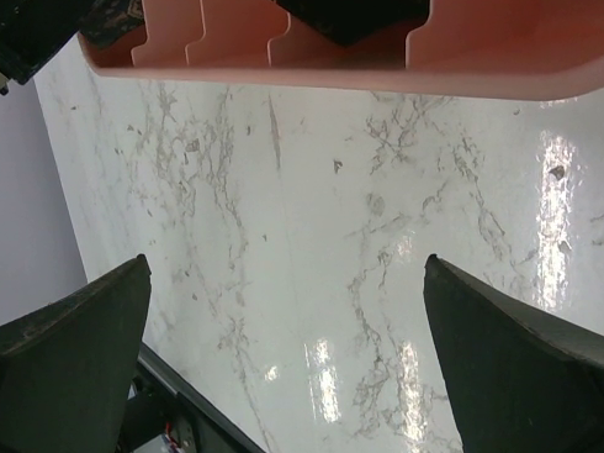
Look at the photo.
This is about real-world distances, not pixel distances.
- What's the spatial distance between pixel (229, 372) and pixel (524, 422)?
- 42.1cm
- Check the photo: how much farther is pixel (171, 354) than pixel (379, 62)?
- 45.7cm
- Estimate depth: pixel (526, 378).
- 8.6cm
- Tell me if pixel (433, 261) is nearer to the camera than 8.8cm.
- no
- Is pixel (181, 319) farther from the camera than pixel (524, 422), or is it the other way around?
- pixel (181, 319)
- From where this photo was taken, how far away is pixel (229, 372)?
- 47.9cm
